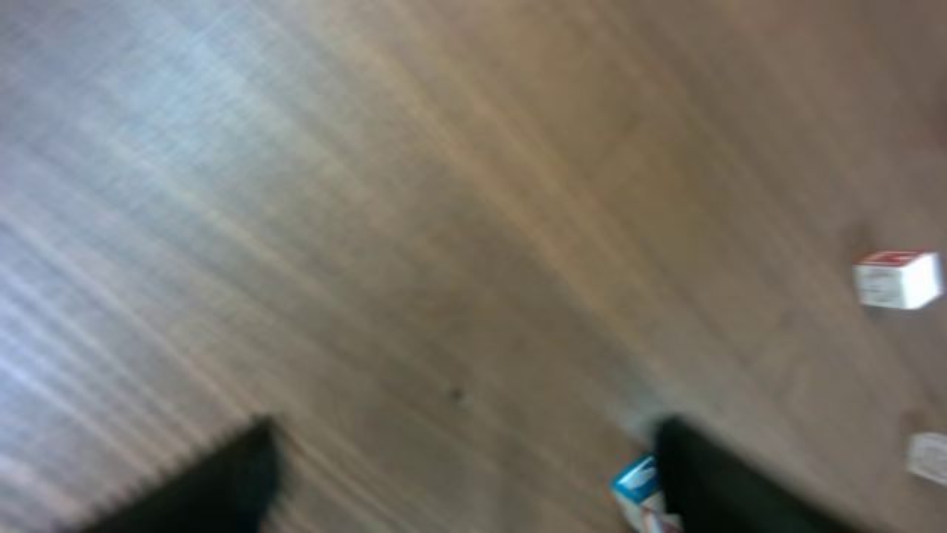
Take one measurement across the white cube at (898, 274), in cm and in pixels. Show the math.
Physical span ≈ 3.8 cm
Edges: (898, 250), (898, 307)
Span in the image = 307 - 250 = 57 px
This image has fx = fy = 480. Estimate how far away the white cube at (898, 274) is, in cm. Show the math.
Depth = focal length × physical span / span in the image = 480 × 3.8 / 57 = 32.0 cm
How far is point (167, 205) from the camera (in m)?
0.183
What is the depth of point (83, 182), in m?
0.173
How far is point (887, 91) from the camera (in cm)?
33.0
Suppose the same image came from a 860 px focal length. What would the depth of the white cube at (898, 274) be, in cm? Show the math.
Depth = focal length × physical span / span in the image = 860 × 3.8 / 57 = 57.3 cm
